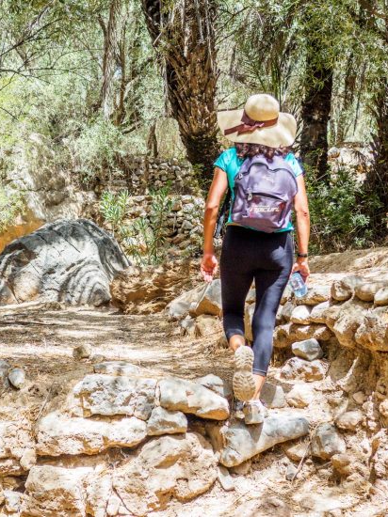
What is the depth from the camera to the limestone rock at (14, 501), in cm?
316.6
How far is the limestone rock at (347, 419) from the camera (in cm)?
294.7
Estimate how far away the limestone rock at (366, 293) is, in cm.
320.9
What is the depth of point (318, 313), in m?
3.561
